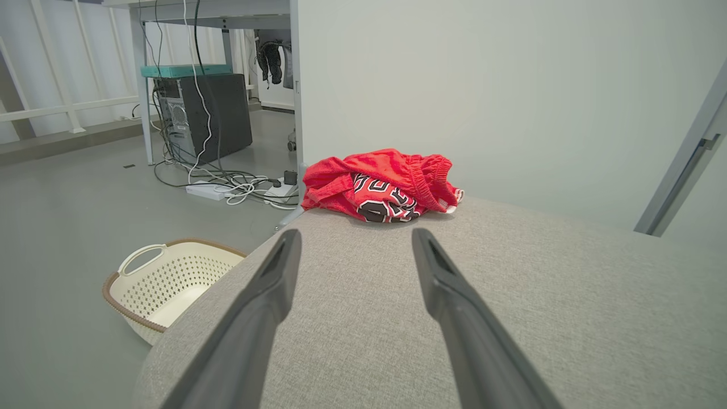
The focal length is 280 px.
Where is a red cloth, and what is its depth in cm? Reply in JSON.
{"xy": [384, 185], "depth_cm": 37.9}
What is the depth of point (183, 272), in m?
0.717
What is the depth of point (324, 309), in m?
0.264
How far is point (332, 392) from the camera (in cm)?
20.0
